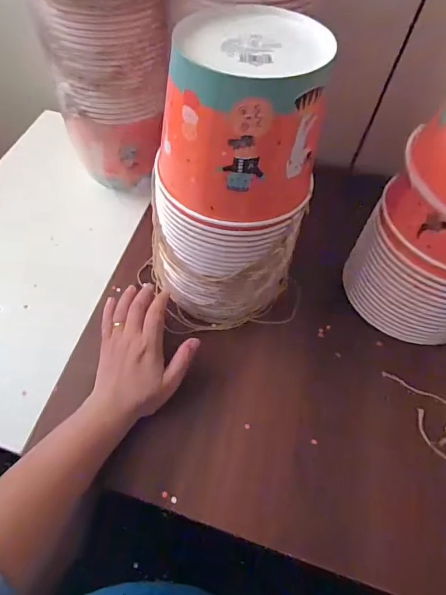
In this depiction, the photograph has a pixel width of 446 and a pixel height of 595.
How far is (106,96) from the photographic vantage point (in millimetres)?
498

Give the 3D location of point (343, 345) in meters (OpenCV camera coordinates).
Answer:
(0.144, 0.058, 0.525)

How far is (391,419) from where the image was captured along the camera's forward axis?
0.482 metres

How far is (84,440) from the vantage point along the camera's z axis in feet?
1.250

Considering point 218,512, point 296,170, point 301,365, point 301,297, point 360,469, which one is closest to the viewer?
point 296,170

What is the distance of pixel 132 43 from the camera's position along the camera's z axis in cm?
46.0

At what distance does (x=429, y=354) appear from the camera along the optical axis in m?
0.523

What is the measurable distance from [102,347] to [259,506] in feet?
0.742

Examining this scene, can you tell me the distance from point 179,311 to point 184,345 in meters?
0.075

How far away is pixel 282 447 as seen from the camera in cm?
45.6

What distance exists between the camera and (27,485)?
0.338 meters

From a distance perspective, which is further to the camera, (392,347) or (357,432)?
(392,347)

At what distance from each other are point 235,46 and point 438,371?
1.380 ft

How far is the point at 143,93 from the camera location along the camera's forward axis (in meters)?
0.512

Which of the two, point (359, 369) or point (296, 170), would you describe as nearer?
point (296, 170)

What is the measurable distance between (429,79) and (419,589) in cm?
56.5

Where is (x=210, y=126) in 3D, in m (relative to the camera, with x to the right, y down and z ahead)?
(-0.011, -0.138, 0.317)

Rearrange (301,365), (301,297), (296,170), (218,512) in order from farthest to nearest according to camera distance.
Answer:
(301,297) > (301,365) > (218,512) > (296,170)

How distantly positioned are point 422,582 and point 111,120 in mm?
608

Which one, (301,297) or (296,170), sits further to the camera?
(301,297)

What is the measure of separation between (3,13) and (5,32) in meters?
0.043

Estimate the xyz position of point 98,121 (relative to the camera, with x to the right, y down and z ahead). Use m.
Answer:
(-0.170, -0.240, 0.520)

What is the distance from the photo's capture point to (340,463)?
0.455 meters
